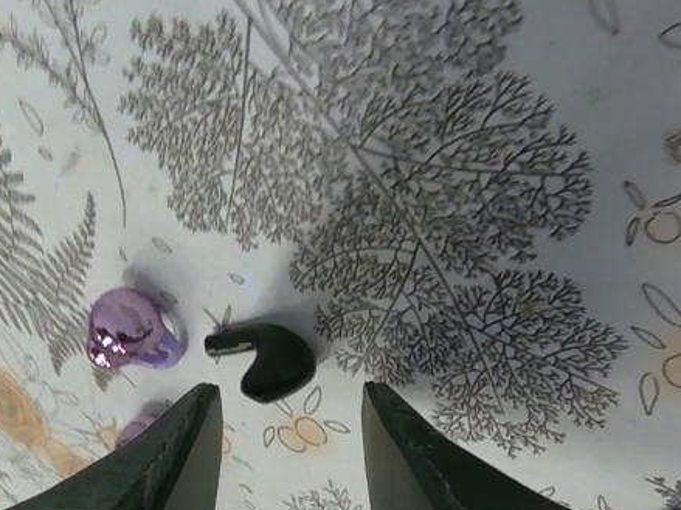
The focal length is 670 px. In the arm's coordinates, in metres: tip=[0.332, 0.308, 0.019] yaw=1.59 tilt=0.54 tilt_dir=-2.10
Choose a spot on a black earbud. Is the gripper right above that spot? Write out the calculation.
Black earbud: at (281, 371)
Spot straight below the gripper: (317, 364)
Gap right in the image ≈ -0.008 m
Gap up in the image ≈ -0.001 m
Image right, in the arm's axes = (cos(yaw), sin(yaw)) = (cos(1.59), sin(1.59)) = (-0.019, 1.000)
Image up, in the arm's axes = (-sin(yaw), cos(yaw)) = (-1.000, -0.019)
Move = gap right × image right + gap up × image up = -0.008 × (-0.019, 1.000) + (-0.001) × (-1.000, -0.019) = (0.001, -0.008) m
Target = tip + move = (0.332, 0.308) + (0.001, -0.008) = (0.333, 0.300) m
Length of the move = √(0.001² + (-0.008)²) = 0.008 m
Lined up (within 0.02 m)? 0.008 < 0.02, so yes
